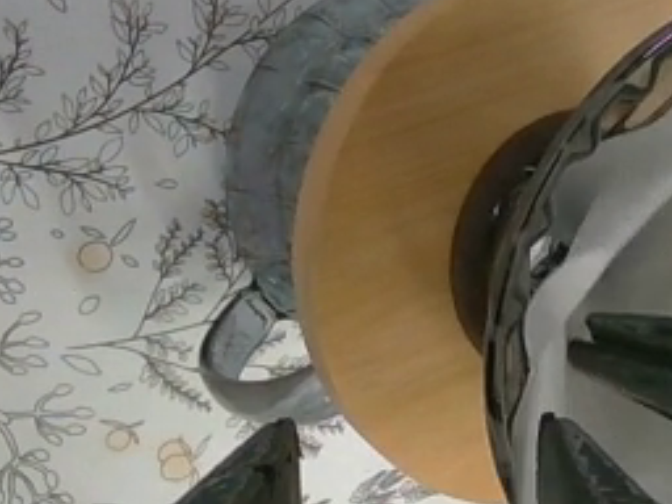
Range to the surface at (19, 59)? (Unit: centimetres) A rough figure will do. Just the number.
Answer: 27
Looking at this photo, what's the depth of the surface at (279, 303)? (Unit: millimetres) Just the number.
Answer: 310
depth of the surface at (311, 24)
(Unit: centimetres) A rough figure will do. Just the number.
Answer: 30
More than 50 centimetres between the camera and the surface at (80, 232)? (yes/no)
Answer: No
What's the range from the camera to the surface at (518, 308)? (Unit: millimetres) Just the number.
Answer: 154
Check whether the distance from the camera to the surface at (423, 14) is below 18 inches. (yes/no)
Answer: Yes
